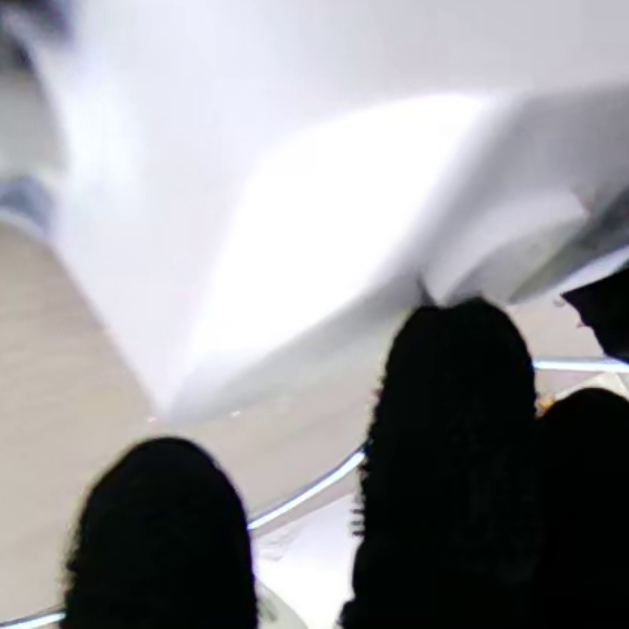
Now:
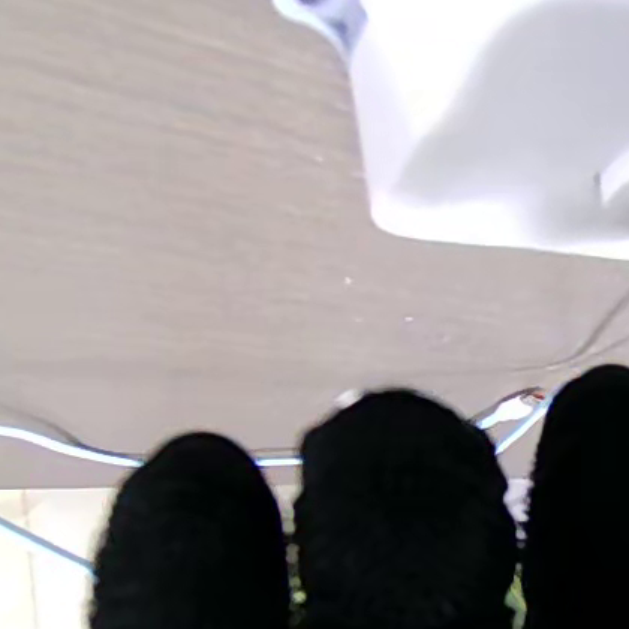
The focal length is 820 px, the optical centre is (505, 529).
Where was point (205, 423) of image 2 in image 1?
hidden
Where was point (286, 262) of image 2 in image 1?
[98, 442]
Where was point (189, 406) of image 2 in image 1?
hidden
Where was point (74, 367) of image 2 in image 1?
out of view
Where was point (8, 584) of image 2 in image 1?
out of view
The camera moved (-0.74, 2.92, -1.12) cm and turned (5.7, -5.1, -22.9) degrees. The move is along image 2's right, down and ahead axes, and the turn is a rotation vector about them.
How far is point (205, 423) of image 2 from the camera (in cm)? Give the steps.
Same point in image 1: hidden, so can't triangulate
Depth by eye ≈ 29.0 cm
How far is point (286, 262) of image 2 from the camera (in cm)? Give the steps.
Same point in image 1: (98, 442)
Lens distortion: small
Corrected for the turn = (98, 442) rotated by (-5.7, 5.1, 22.9) degrees = (235, 394)
Shift in y = 394 - 262 = 132 px
Pixels from centre = 394 - 529 = -135 px
Depth = (focal length · move down - pixels from centre · move ahead) / shift = (820 · 2.92 - (-135) · (-1.12)) / 132 = (2394.4 - 151.2) / 132 = 2243.2 / 132 = 17.0 cm
